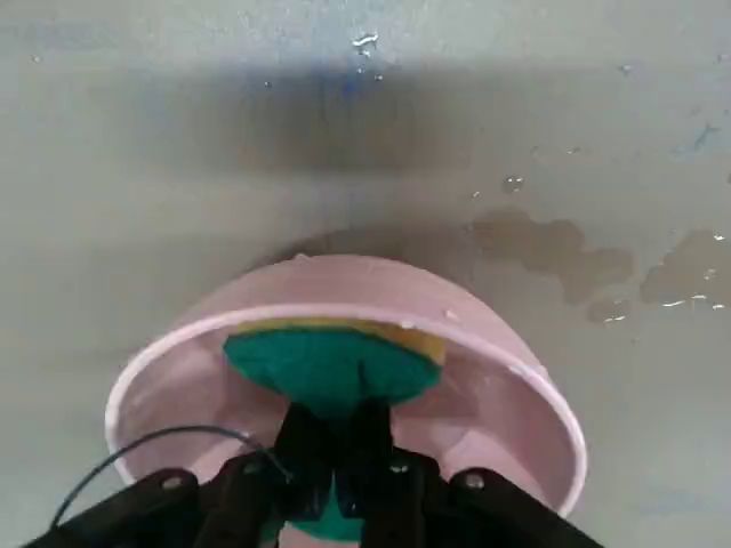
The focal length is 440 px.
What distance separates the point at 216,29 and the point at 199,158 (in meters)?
0.040

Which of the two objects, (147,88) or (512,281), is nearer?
(147,88)

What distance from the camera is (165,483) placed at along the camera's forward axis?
0.097m

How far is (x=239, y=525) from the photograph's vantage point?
8.2cm

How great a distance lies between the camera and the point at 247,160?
14.9 cm

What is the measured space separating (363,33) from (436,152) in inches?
1.69

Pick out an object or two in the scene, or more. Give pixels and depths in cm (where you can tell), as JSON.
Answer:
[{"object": "sponge", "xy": [332, 363], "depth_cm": 13.6}, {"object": "pink bowl", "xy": [520, 372]}]

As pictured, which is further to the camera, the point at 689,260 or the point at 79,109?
the point at 689,260

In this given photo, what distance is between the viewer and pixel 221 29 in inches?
5.20

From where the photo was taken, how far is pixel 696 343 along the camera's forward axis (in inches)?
7.13

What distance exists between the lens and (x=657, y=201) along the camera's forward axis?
0.156 metres

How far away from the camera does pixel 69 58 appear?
0.135 meters

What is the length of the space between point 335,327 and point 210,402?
5.6 centimetres

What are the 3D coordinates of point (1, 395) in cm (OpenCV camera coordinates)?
(-15.9, 5.0, 18.9)

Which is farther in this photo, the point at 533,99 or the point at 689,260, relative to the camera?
the point at 689,260

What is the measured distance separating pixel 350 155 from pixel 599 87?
8.3 cm

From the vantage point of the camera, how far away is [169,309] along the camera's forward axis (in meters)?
0.172

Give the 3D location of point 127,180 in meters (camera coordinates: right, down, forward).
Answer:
(-0.083, -0.034, 0.151)
